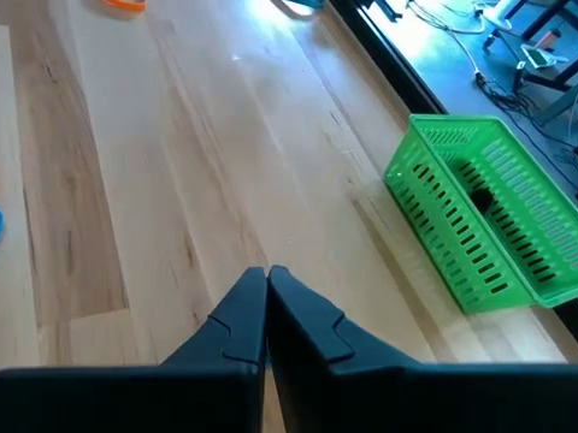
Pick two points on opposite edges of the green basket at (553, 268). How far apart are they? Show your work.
Physical size ≈ 15.3 cm
Edges: (436, 116), (552, 306)
Size in pixels = √((552 − 436)² + (306 − 116)²) = 223 px
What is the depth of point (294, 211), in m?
0.275
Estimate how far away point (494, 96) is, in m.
2.531
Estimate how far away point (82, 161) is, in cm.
24.0
